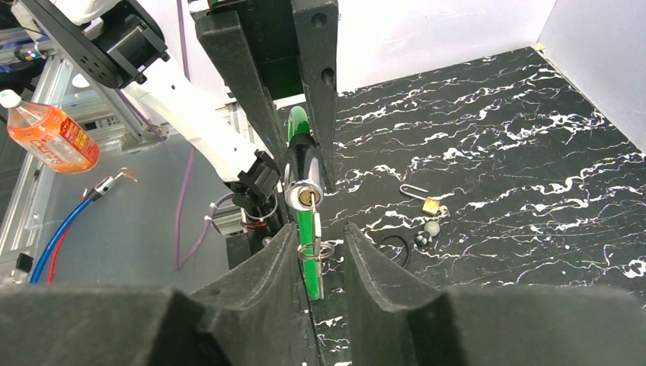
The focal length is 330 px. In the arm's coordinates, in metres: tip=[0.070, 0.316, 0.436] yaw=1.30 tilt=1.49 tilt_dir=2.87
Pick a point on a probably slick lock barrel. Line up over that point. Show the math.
Probably slick lock barrel: pixel (303, 155)
Spot straight below the gripper: (346, 361)
Gap right in the picture ~ -0.010 m
Gap up in the picture ~ 0.055 m
Picture right, in the arm's axes = (cos(yaw), sin(yaw)) = (cos(1.30), sin(1.30)) = (0.267, 0.964)
Picture up, in the arm's axes = (-sin(yaw), cos(yaw)) = (-0.964, 0.267)
Move = gap right * picture right + gap up * picture up = -0.010 * (0.267, 0.964) + 0.055 * (-0.964, 0.267) = (-0.056, 0.005) m
Goal = tip + move = (0.070, 0.316) + (-0.056, 0.005) = (0.014, 0.321) m
Length of the move = sqrt((-0.056)**2 + 0.005**2) = 0.056 m
Lined up before moving (within 0.02 m)? 0.056 >= 0.02, so no
